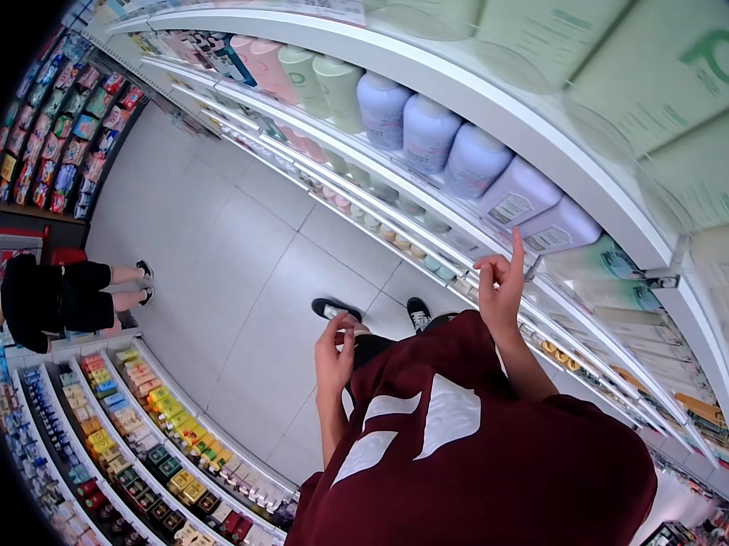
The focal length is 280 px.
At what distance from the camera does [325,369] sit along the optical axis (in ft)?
1.458

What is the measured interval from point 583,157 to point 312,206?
1538mm

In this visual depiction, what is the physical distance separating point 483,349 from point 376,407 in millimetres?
235

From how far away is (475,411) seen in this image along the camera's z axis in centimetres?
25.1

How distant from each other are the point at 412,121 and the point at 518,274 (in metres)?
0.260

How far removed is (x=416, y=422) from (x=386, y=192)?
1.834 feet

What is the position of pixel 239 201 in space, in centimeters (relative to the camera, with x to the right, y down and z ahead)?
(-78.8, -44.3, 158.2)

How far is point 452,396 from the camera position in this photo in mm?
289

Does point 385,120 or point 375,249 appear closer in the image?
point 385,120

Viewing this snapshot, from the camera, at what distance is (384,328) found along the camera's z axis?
144.8 centimetres

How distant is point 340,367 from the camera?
1.474ft

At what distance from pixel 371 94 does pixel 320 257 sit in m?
1.246

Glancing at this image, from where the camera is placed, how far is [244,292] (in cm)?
154.7

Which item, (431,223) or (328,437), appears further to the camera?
(431,223)

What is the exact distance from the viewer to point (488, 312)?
1.231 feet

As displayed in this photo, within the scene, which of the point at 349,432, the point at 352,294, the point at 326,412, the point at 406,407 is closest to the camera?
the point at 406,407

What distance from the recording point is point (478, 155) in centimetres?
30.1

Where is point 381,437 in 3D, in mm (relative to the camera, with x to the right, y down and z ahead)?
(14, 188, 281)

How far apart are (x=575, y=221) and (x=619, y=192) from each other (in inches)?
6.16

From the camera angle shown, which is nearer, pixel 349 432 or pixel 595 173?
pixel 595 173

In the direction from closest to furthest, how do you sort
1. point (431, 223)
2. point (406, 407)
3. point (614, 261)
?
1. point (614, 261)
2. point (406, 407)
3. point (431, 223)

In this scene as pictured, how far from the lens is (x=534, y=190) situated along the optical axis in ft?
0.890

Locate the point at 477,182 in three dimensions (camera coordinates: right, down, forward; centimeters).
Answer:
(15.5, -12.9, 35.4)
